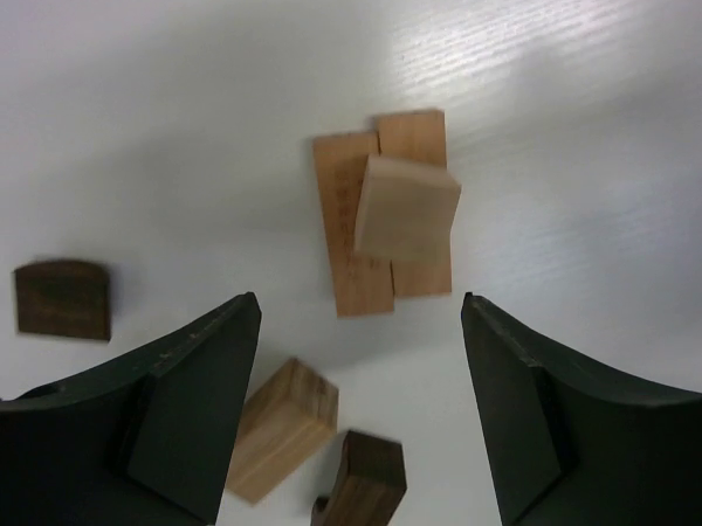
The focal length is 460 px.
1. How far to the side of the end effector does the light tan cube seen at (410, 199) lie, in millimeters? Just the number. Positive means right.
17
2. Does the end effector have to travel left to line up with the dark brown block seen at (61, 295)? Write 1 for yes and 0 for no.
1
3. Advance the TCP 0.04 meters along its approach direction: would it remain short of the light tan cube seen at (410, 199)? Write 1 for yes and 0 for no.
0
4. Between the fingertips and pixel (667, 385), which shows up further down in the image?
pixel (667, 385)
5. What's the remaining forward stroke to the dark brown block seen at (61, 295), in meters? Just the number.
0.021
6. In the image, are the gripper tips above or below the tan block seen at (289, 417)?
above
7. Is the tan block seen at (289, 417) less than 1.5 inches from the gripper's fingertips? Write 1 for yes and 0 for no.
0
